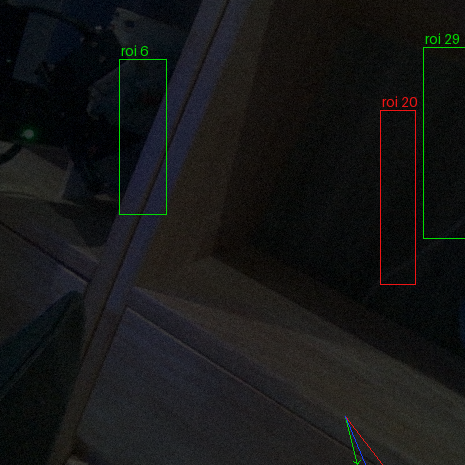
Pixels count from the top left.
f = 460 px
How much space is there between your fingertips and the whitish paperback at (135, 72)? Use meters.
0.400 m

